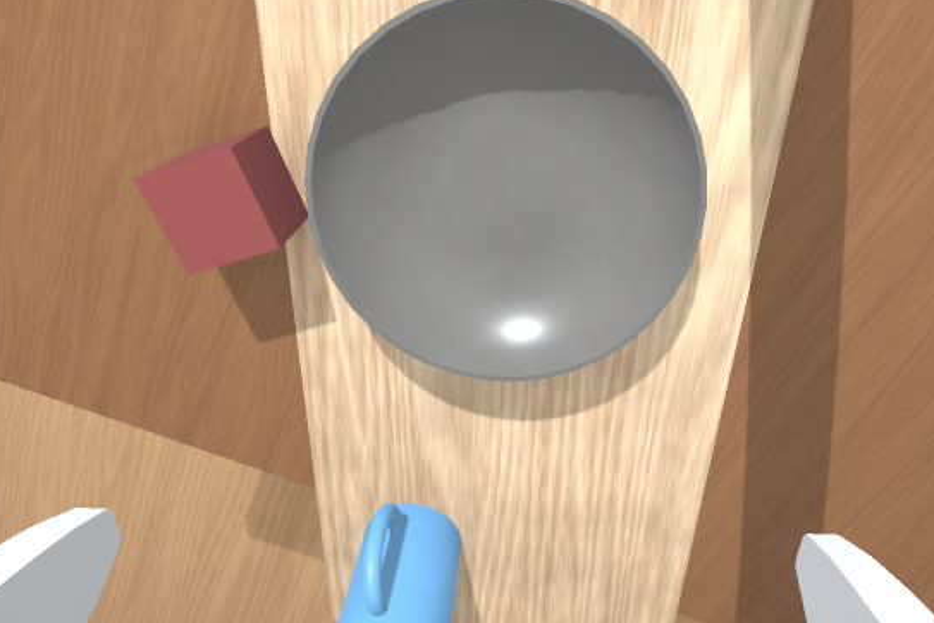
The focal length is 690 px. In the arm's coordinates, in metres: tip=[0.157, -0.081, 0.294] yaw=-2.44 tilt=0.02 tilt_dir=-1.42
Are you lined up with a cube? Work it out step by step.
Cube: pixel (224, 200)
Going straight down, the gripper lands at: (510, 141)
Gap right in the image ≈ -0.131 m
Gap up in the image ≈ -0.022 m
Image right, in the arm's axes = (cos(yaw), sin(yaw)) = (cos(-2.44), sin(-2.44)) = (-0.764, -0.645)
Image up, in the arm's axes = (-sin(yaw), cos(yaw)) = (0.645, -0.764)
Move = gap right × image right + gap up × image up = -0.131 × (-0.764, -0.645) + (-0.022) × (0.645, -0.764) = (0.086, 0.101) m
Target = tip + move = (0.157, -0.081) + (0.086, 0.101) = (0.243, 0.020) m
Length of the move = √(0.086² + 0.101²) = 0.133 m
Lined up (within 0.02 m)? 0.133 ≥ 0.02, so no
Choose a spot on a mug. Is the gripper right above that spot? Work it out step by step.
Mug: pixel (396, 615)
Going straight down, the gripper lands at: (510, 141)
Gap right in the image ≈ -0.059 m
Gap up in the image ≈ -0.246 m
Image right, in the arm's axes = (cos(yaw), sin(yaw)) = (cos(-2.44), sin(-2.44)) = (-0.764, -0.645)
Image up, in the arm's axes = (-sin(yaw), cos(yaw)) = (0.645, -0.764)
Move = gap right × image right + gap up × image up = -0.059 × (-0.764, -0.645) + (-0.246) × (0.645, -0.764) = (-0.114, 0.226) m
Target = tip + move = (0.157, -0.081) + (-0.114, 0.226) = (0.043, 0.145) m
Length of the move = √((-0.114)² + 0.226²) = 0.253 m
Lined up (within 0.02 m)? 0.253 ≥ 0.02, so no
